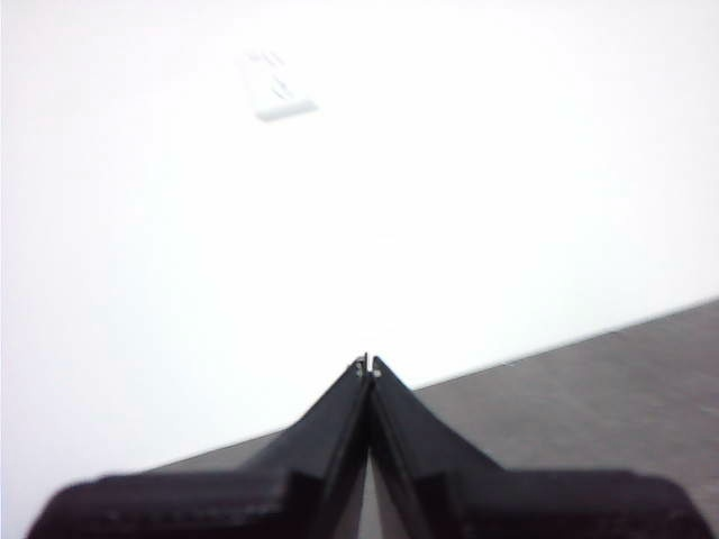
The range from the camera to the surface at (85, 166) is 0.703 meters.
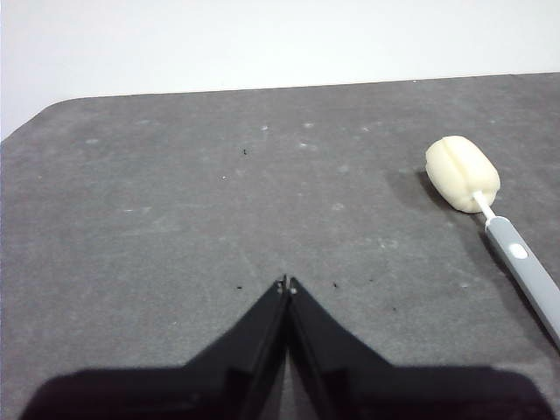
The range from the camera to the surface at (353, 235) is 0.349 meters.
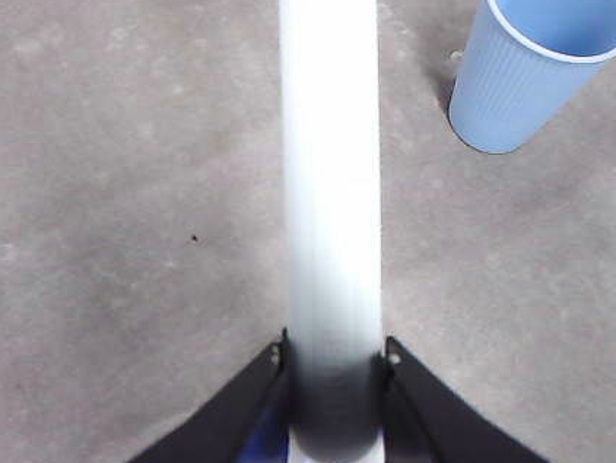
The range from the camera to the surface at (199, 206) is 0.389 meters.
